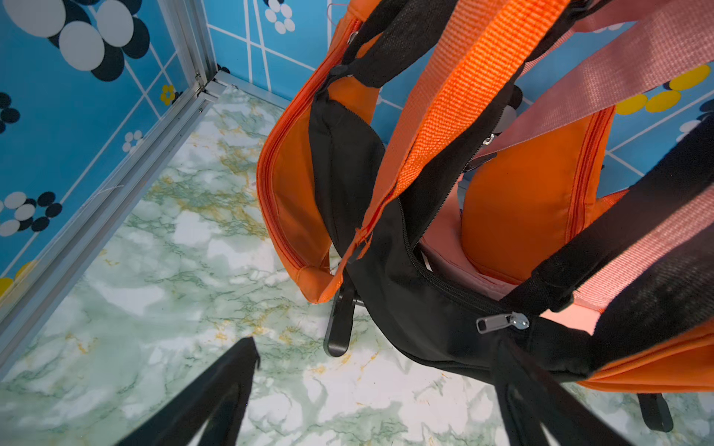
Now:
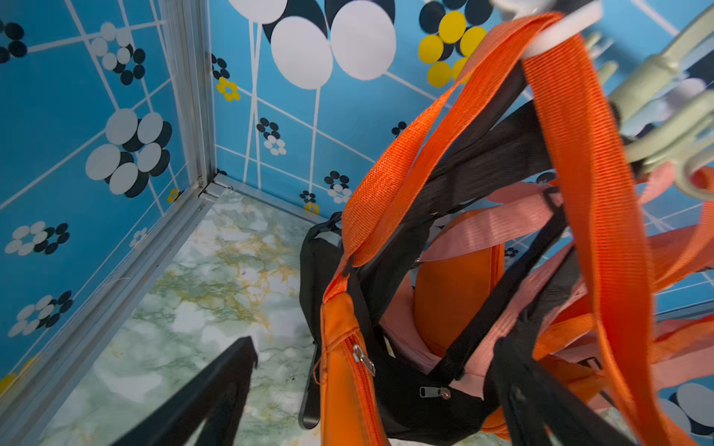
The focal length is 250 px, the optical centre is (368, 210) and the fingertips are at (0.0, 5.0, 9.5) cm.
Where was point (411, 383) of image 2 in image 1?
[466, 312]
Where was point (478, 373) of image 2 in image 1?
[590, 304]
